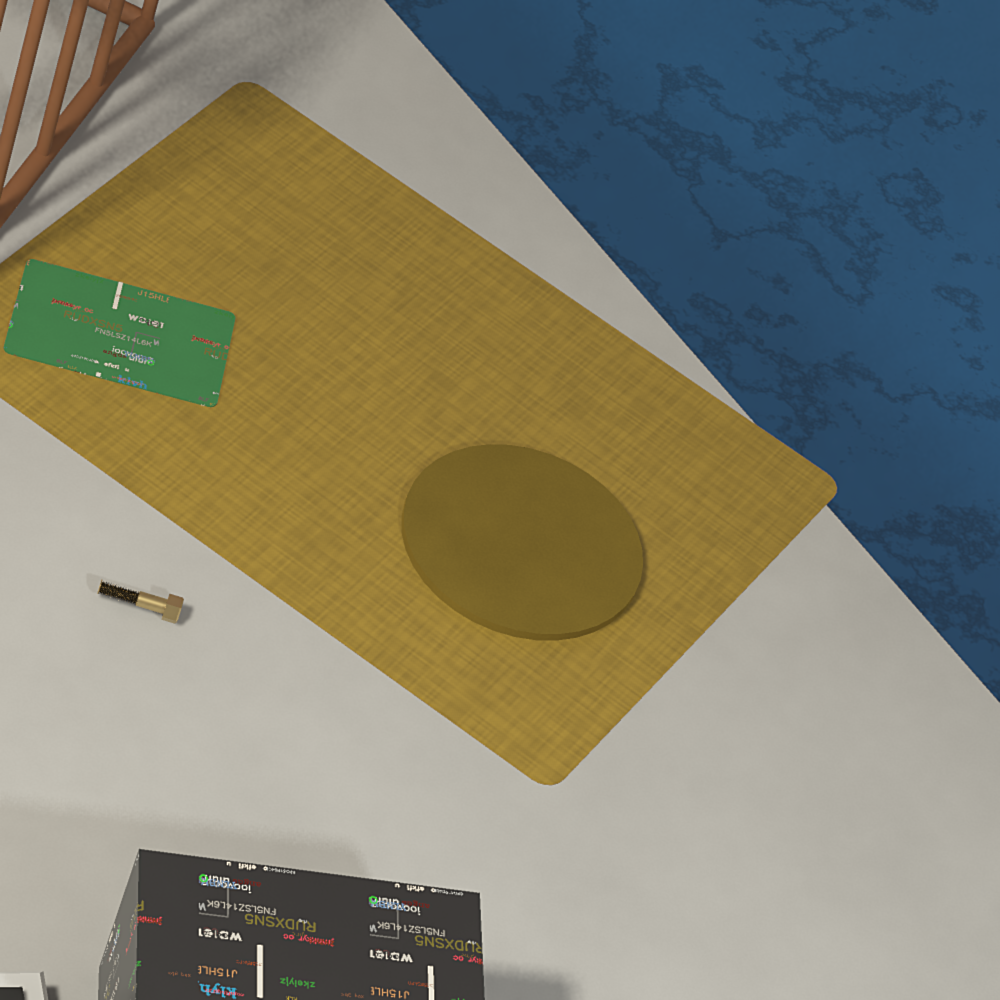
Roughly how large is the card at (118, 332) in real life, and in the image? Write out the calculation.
True span: about 8.5 cm
Opposite edges: (15, 305), (225, 361)
Span in pixels = sqrt((225 - 15)^2 + (361 - 305)^2) = 217 px
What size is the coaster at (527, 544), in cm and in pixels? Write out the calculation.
True span: about 9.6 cm
Opposite edges: (408, 493), (635, 591)
Span in pixels = sqrt((635 - 408)^2 + (591 - 493)^2) = 247 px
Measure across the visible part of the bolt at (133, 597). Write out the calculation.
True span: about 3.1 cm
Opposite edges: (99, 587), (180, 611)
Span in pixels = sqrt((180 - 99)^2 + (611 - 587)^2) = 84 px
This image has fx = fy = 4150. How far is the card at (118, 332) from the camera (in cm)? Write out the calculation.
Depth = focal length * true span / span in pixels = 4150 * 8.5 / 217 = 162.6 cm
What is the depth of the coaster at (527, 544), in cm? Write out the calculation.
Depth = focal length * true span / span in pixels = 4150 * 9.6 / 247 = 161.3 cm
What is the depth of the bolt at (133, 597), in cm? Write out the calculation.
Depth = focal length * true span / span in pixels = 4150 * 3.1 / 84 = 153.2 cm
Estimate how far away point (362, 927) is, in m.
1.388
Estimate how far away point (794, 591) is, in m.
1.645
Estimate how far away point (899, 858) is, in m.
1.567
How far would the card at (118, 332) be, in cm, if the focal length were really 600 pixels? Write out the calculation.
Depth = focal length * true span / span in pixels = 600 * 8.5 / 217 = 23.5 cm
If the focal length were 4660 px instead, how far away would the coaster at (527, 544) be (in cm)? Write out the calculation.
Depth = focal length * true span / span in pixels = 4660 * 9.6 / 247 = 181.1 cm
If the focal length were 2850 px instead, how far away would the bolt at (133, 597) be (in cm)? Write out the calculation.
Depth = focal length * true span / span in pixels = 2850 * 3.1 / 84 = 105.2 cm
